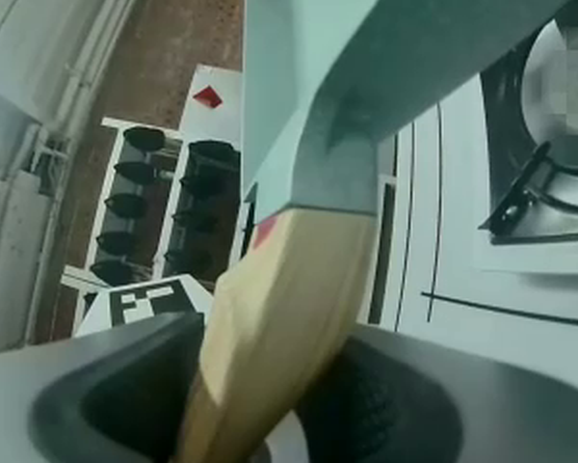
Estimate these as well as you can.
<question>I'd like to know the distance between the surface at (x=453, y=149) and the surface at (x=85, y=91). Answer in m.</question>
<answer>That's roughly 2.628 meters.</answer>
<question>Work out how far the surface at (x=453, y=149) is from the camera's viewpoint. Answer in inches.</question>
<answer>16.5 inches.</answer>
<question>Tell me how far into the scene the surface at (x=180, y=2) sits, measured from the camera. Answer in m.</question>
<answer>Maybe 2.301 meters.</answer>
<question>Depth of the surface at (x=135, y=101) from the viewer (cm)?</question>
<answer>The camera is 222.4 centimeters from the surface at (x=135, y=101).</answer>
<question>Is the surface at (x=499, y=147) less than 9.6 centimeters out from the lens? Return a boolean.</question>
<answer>False</answer>
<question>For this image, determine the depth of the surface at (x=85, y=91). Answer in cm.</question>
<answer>About 187.4 centimeters from the camera.</answer>
